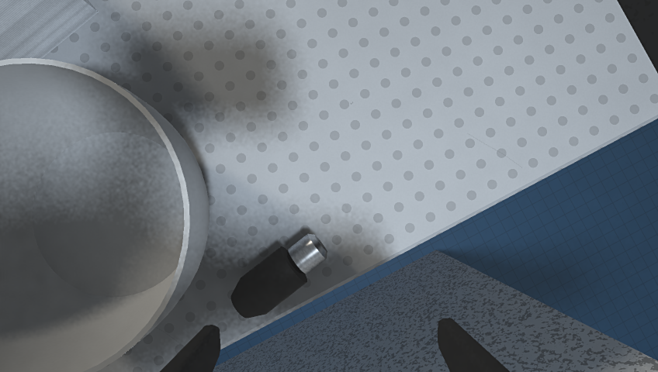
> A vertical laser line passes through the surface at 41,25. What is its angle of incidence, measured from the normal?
Around 90°.
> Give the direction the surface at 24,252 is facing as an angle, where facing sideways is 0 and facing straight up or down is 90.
Around 36°.
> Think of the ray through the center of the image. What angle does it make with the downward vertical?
Around 2°.
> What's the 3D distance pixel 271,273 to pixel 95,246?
Around 7.6 cm.
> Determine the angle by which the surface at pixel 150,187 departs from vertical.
Around 90°.
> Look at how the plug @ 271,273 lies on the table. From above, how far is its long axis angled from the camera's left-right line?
Around 38°.
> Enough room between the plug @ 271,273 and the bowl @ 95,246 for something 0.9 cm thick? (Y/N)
Y.
